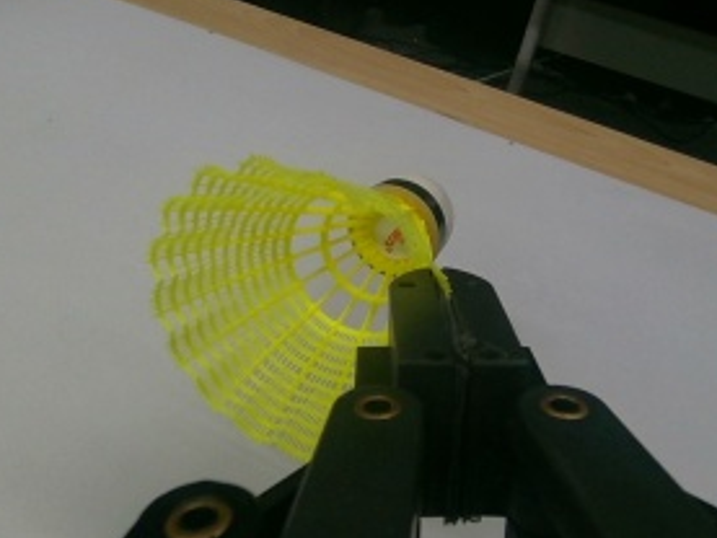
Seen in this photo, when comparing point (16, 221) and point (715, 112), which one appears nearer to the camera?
point (16, 221)

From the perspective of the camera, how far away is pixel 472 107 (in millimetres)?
371

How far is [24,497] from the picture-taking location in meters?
0.151

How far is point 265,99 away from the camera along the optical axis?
1.025 feet

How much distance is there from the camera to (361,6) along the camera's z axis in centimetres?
162.5

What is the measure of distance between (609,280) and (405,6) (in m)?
1.557

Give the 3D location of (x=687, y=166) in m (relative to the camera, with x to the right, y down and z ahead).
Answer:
(0.214, -0.067, 0.355)

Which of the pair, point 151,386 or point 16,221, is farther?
point 16,221

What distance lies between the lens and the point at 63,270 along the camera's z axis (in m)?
0.209

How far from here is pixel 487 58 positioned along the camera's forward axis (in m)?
1.658

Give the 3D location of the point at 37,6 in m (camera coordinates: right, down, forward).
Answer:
(-0.197, -0.161, 0.357)

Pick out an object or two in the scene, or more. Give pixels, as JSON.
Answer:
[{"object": "skirt", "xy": [267, 319]}, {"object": "cork", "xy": [418, 208]}]

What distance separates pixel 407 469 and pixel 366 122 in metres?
0.266

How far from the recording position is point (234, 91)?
314 mm

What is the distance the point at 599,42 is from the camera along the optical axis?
145.3cm

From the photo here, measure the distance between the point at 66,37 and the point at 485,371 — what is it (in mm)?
348

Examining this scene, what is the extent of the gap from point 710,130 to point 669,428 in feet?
6.474

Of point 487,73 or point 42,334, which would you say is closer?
point 42,334
